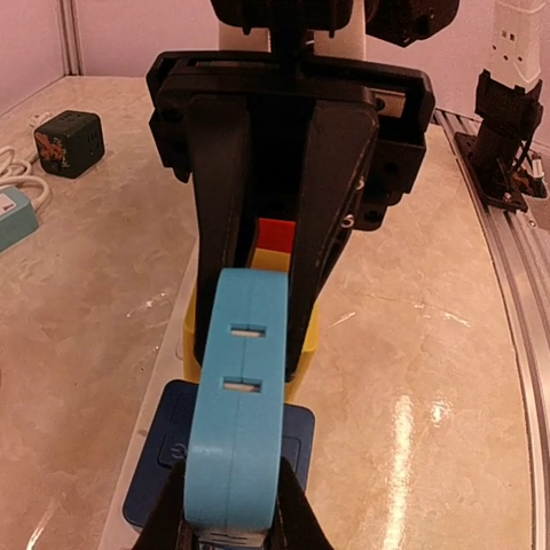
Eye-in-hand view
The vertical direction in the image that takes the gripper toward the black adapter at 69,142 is up.
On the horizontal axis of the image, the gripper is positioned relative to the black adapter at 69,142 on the right.
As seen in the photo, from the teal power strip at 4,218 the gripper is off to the right.
